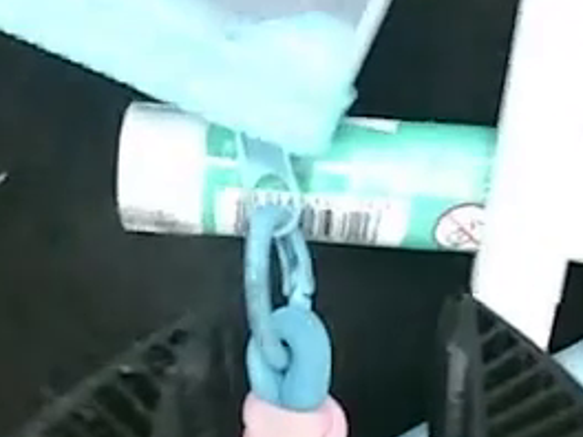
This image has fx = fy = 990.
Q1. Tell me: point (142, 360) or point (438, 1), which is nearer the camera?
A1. Point (142, 360) is nearer.

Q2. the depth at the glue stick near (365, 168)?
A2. About 140 mm from the camera.

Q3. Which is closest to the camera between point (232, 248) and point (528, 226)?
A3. Point (528, 226), I think.

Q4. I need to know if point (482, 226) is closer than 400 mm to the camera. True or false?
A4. True

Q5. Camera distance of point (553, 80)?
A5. It's roughly 131 mm from the lens.

